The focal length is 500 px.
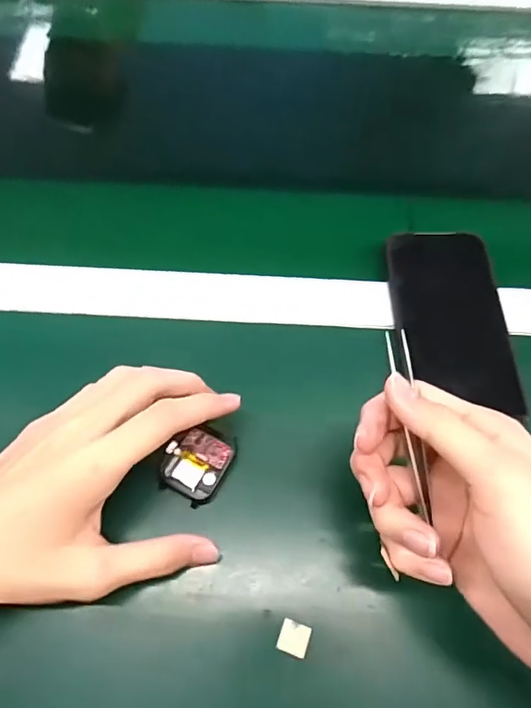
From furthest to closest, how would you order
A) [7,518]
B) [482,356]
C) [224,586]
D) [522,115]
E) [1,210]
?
[522,115] → [1,210] → [482,356] → [224,586] → [7,518]

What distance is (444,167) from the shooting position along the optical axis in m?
1.562

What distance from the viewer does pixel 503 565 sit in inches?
7.83

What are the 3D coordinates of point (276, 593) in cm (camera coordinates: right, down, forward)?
(0.6, 13.5, 27.9)

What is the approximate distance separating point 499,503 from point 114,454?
7.13 inches

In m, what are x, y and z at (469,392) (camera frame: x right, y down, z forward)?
(0.135, 0.025, 0.329)

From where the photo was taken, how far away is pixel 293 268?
1389mm

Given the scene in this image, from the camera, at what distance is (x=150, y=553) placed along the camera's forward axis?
26.2 cm

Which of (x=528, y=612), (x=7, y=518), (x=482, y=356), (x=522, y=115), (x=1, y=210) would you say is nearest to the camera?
(x=528, y=612)

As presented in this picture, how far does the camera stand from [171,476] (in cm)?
30.2

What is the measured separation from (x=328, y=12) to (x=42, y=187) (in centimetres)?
72.2

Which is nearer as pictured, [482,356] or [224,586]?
[224,586]

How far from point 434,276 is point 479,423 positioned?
15.7cm

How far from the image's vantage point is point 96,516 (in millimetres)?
257

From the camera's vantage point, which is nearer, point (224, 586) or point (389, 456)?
point (389, 456)

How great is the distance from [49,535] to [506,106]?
1.576 metres

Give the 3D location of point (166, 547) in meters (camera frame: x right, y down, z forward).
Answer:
(-0.053, 0.104, 0.267)

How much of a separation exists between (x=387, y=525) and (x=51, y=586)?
0.167 metres

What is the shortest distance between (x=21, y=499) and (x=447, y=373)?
0.879ft

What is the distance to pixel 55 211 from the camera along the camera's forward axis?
3.733 feet

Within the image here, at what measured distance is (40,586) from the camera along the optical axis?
0.813 ft

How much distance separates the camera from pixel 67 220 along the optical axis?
114.1cm

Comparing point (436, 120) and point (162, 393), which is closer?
point (162, 393)
